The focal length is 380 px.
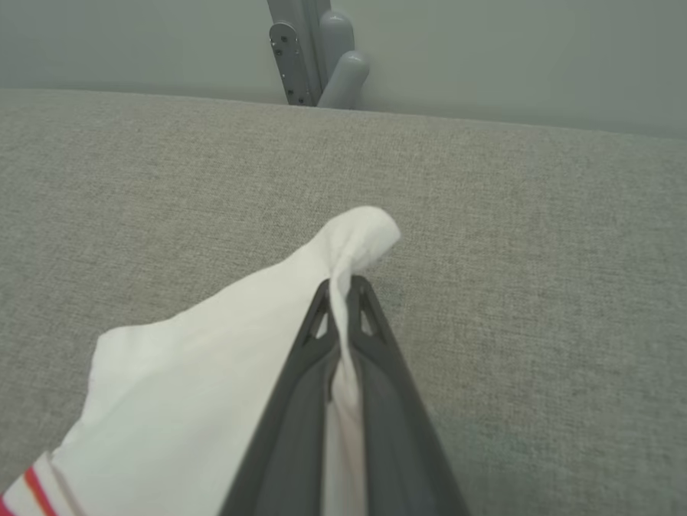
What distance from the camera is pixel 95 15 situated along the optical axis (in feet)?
1.546

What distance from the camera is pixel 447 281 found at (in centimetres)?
15.1

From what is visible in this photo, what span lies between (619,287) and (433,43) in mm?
376

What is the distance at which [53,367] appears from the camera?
0.138 metres

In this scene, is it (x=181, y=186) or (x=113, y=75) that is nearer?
(x=181, y=186)

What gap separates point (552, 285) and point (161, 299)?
0.509 ft

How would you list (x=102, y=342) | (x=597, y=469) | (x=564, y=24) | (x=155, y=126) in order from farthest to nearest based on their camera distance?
1. (x=564, y=24)
2. (x=155, y=126)
3. (x=102, y=342)
4. (x=597, y=469)

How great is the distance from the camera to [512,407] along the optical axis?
0.127 meters

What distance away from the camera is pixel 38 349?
14.2 cm

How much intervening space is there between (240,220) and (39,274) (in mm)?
91

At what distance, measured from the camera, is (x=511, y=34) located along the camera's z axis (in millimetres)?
394

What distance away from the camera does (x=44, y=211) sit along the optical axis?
17.7 centimetres

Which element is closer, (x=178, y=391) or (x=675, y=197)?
(x=178, y=391)

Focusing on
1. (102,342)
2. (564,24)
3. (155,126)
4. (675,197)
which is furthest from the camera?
(564,24)

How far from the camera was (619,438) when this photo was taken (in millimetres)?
122

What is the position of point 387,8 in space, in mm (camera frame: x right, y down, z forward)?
(48, -270, 404)

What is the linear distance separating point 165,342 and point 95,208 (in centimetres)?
9.3

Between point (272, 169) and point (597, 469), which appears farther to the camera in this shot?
point (272, 169)

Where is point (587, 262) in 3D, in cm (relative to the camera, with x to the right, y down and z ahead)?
(9.8, 0.2, 15.3)

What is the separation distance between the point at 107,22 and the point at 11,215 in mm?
446

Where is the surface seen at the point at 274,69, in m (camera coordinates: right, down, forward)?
(-0.091, -0.249, 0.492)

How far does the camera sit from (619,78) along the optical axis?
0.391 m

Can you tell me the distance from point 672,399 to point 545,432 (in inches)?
1.82
